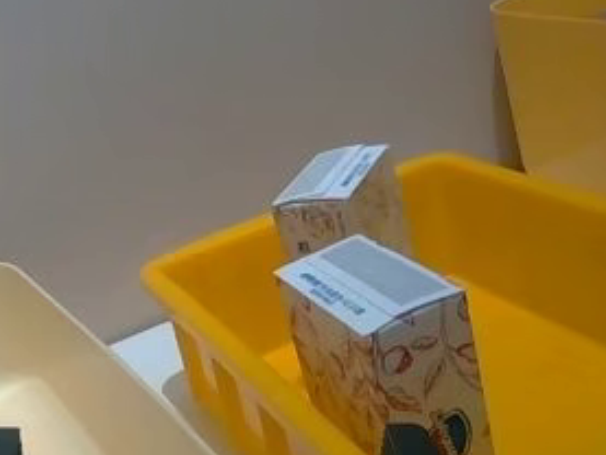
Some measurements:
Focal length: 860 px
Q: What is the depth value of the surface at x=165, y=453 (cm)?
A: ~28.8 cm
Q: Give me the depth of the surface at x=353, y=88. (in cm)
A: ~54.2 cm
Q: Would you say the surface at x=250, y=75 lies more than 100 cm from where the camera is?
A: No
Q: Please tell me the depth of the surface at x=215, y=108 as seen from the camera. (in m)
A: ~0.498 m
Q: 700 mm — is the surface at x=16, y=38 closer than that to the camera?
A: Yes
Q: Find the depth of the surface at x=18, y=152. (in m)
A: ~0.447 m
